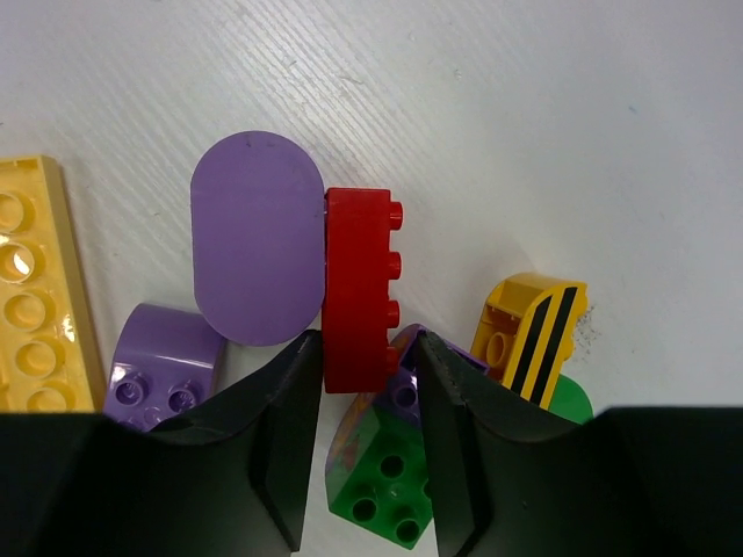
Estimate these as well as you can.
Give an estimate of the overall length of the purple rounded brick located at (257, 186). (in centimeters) 5.6 cm
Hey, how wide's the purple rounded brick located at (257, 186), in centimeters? 3.3 cm
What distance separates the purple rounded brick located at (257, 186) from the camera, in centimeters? 11.3 cm
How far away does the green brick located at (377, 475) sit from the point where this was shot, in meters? 0.139 m
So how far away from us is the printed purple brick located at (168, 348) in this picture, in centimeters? 14.6 cm
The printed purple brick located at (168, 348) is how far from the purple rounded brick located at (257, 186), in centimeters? 6.7 cm
